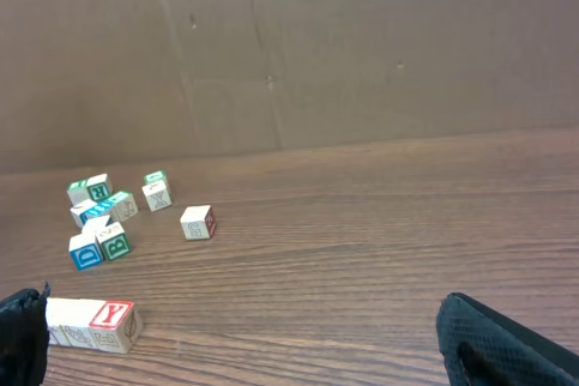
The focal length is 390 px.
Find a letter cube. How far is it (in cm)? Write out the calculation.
Position in the image: (83, 246)
Edges: (79, 235), (91, 267)
Apparent size = sqrt((91 - 79)^2 + (267 - 235)^2) = 34 px
Actual size ≈ 4.0 cm
Depth = focal length * actual size / apparent size = 390 * 4.0 / 34 = 45.9 cm
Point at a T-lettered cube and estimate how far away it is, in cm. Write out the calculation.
Position in the image: (198, 218)
Edges: (181, 224), (215, 221)
Apparent size = sqrt((215 - 181)^2 + (224 - 221)^2) = 34 px
Actual size ≈ 4.0 cm
Depth = focal length * actual size / apparent size = 390 * 4.0 / 34 = 45.9 cm
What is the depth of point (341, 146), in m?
0.620
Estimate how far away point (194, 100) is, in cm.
65.8
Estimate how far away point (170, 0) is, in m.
0.590
